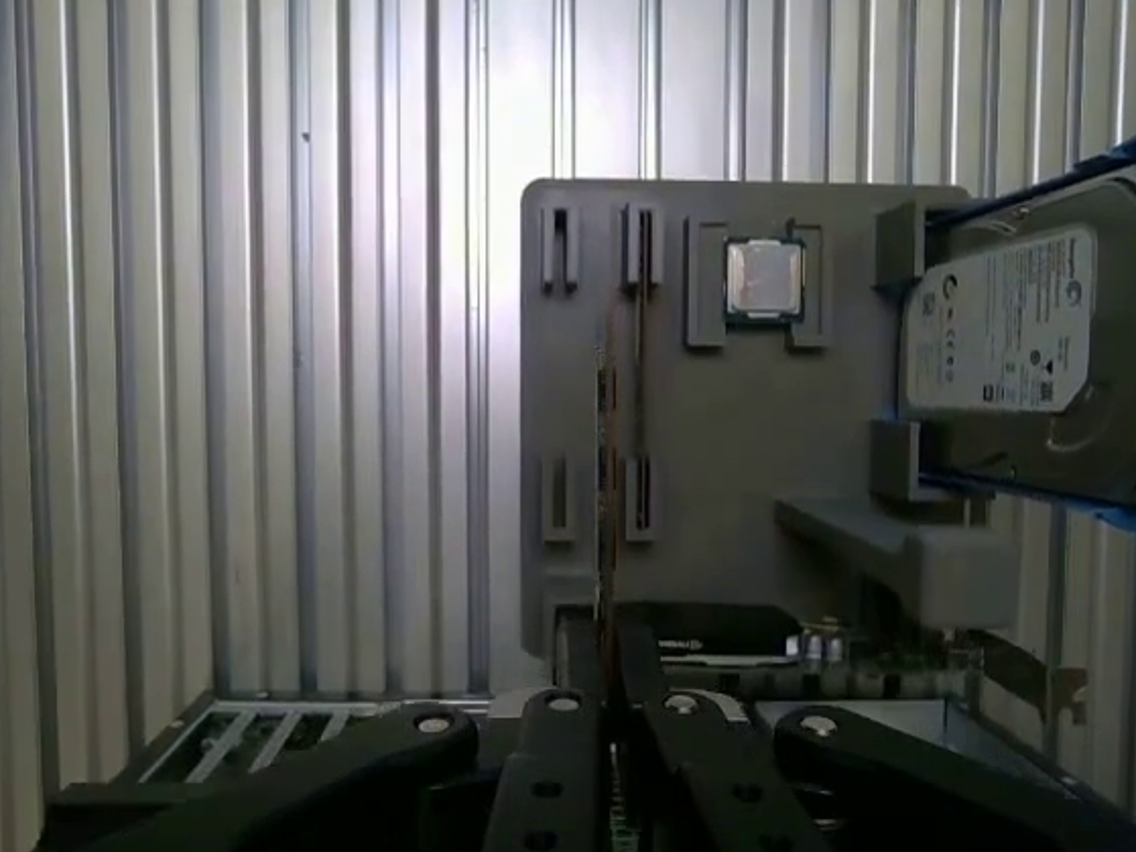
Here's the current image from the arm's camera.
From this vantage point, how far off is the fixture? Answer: 0.359 m
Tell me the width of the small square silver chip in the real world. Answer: 0.033 m
